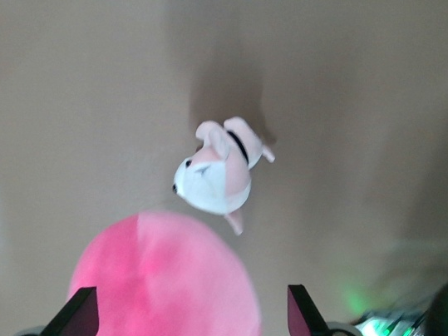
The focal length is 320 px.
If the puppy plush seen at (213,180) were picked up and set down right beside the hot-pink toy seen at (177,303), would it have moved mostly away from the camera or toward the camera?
toward the camera
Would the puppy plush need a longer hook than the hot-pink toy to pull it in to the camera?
yes
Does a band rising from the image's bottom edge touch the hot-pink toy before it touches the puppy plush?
yes
